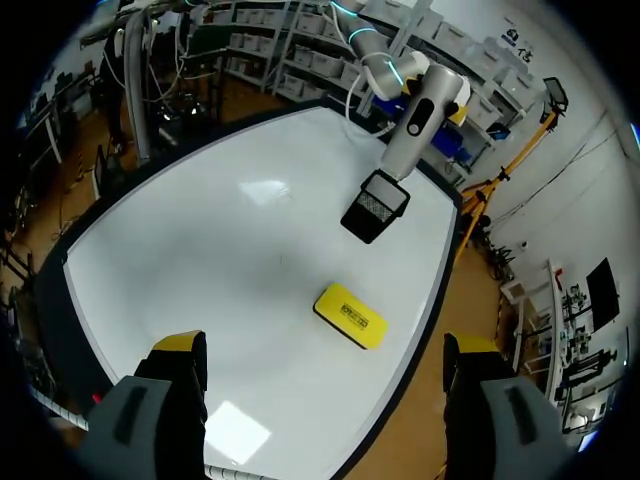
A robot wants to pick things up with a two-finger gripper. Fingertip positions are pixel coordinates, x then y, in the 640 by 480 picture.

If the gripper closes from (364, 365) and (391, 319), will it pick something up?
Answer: No

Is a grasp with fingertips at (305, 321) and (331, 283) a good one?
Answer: No

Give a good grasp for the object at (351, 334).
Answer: [[321, 333], [352, 291]]

